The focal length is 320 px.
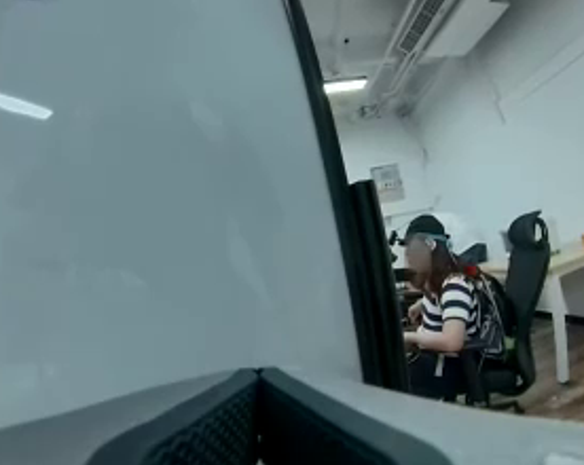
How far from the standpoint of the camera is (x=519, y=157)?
2.822m

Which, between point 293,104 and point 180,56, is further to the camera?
point 293,104

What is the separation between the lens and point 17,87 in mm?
119

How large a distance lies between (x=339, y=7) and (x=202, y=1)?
3.263 m

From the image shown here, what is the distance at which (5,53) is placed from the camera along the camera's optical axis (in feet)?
0.377

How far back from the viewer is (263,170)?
20.5 centimetres

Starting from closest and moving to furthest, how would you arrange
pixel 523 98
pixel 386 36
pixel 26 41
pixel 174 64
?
1. pixel 26 41
2. pixel 174 64
3. pixel 523 98
4. pixel 386 36

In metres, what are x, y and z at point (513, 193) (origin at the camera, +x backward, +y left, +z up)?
(-3.014, -2.280, 0.367)

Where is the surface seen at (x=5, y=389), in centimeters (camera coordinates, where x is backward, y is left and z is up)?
(-10.4, 12.6, -7.5)

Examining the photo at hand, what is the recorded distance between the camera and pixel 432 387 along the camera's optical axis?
4.549 feet

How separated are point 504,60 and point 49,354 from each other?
12.370 feet

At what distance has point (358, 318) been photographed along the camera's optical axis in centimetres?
23.3

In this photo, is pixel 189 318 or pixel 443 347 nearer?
pixel 189 318

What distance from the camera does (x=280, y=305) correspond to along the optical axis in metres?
0.199

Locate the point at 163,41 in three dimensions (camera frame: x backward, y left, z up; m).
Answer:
(-0.174, 0.080, 0.123)

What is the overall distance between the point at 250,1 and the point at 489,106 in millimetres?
3716

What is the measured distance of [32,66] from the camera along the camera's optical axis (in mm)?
124

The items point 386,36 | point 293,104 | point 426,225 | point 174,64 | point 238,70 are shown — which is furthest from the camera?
point 386,36

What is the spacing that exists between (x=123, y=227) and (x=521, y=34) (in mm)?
3559

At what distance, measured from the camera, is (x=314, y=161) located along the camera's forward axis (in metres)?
0.233

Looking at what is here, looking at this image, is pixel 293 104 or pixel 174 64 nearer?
pixel 174 64

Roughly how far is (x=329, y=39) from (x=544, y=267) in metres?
3.095

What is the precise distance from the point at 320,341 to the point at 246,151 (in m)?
0.136
